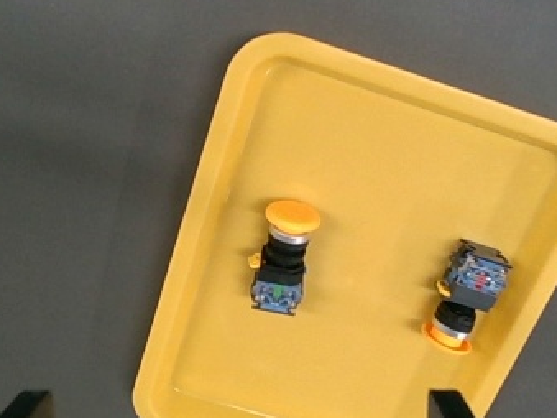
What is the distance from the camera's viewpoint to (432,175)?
45.3 centimetres

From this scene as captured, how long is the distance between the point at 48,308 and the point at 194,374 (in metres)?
0.129

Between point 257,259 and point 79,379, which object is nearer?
point 257,259

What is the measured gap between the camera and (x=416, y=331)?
1.643 feet

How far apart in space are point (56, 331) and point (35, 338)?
2.0 centimetres

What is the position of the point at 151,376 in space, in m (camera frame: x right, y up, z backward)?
(-0.098, -0.129, -0.497)

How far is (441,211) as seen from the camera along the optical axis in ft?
1.518

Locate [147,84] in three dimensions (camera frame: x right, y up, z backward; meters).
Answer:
(-0.091, 0.086, -0.436)

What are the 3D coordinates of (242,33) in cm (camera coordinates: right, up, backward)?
(-2.4, 11.7, -42.2)

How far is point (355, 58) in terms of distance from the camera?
39.9 cm

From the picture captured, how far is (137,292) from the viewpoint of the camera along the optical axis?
49.8 cm

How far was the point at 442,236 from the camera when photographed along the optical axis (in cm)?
47.0

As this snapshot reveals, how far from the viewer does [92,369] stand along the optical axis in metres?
0.526

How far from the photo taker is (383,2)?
0.411 m

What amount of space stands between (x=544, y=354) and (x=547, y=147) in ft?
0.576

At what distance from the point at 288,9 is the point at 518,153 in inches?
7.42

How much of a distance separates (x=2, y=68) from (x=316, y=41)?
219mm

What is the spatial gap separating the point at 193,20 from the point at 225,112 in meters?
0.068

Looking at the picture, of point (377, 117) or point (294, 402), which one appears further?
point (294, 402)

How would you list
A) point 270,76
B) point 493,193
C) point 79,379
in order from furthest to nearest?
point 79,379
point 493,193
point 270,76

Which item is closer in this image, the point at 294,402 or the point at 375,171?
the point at 375,171

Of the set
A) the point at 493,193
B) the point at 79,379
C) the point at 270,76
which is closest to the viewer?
the point at 270,76

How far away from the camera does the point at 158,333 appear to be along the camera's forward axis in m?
0.480
